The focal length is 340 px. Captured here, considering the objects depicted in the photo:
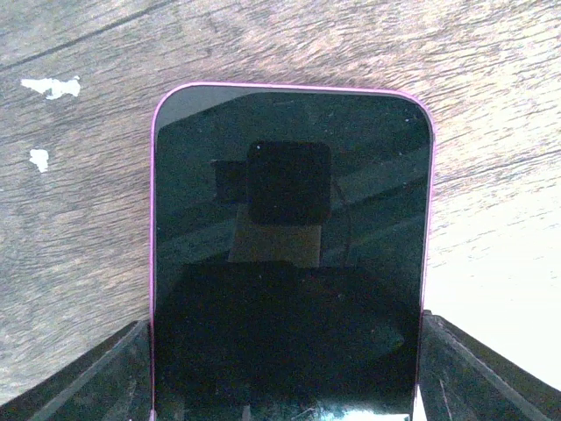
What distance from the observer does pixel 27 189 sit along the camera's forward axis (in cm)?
9.2

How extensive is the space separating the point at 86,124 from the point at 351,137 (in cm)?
6.9

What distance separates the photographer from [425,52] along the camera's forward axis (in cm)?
9.0

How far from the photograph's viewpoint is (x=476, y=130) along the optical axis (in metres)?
0.092

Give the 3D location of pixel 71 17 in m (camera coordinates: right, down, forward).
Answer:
(-0.055, -0.050, 0.087)

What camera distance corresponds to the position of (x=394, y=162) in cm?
8.3

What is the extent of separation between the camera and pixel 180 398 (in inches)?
3.39

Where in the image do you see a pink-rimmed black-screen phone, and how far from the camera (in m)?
(289, 219), 0.084 m

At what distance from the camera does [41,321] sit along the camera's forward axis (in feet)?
0.316

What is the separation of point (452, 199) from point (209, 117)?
6.8 cm

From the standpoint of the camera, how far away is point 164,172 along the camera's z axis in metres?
0.081

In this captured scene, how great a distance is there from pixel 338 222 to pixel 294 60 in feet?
0.143

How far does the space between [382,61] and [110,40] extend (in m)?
0.071

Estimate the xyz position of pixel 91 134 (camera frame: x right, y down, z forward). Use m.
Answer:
(-0.051, -0.021, 0.091)

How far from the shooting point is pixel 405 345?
3.51 inches
